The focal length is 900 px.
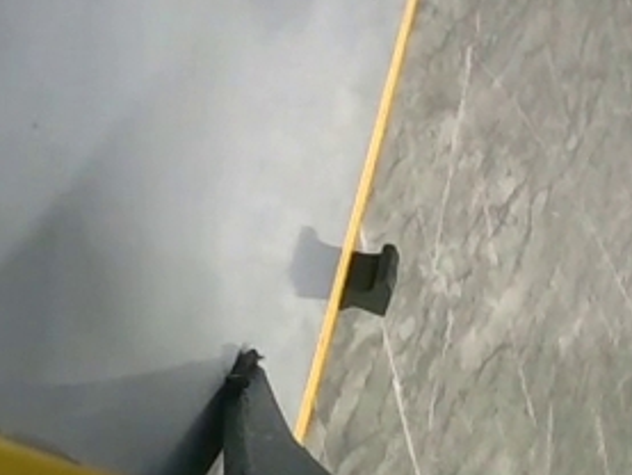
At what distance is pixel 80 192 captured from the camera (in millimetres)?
101

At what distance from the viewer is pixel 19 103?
3.53 inches

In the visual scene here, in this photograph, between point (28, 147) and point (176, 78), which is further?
point (176, 78)

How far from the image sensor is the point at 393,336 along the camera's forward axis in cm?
32.5

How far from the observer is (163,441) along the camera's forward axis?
0.121m

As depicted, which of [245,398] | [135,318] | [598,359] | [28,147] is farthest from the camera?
[598,359]

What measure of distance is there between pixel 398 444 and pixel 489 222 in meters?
0.101

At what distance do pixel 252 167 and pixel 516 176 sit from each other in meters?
0.258

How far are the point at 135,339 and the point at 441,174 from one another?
0.249 m

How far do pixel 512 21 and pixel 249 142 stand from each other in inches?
10.78

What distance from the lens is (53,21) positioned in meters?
0.093

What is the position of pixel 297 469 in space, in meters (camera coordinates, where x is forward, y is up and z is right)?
(0.102, -0.027, -0.002)

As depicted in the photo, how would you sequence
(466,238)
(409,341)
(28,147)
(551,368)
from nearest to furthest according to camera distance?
(28,147)
(409,341)
(466,238)
(551,368)

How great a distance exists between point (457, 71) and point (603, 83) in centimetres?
11.5

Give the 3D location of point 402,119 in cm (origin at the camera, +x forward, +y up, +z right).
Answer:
(33.7, 4.3, 3.1)

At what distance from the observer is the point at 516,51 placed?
0.393 meters

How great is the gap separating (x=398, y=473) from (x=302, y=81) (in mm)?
198

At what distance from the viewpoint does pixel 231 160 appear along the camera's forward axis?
0.139 metres

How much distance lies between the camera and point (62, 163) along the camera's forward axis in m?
0.097

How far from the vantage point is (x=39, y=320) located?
9.5 cm

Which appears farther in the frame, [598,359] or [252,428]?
[598,359]

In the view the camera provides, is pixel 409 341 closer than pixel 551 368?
Yes

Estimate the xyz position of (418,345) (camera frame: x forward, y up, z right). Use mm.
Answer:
(336, -40, 37)
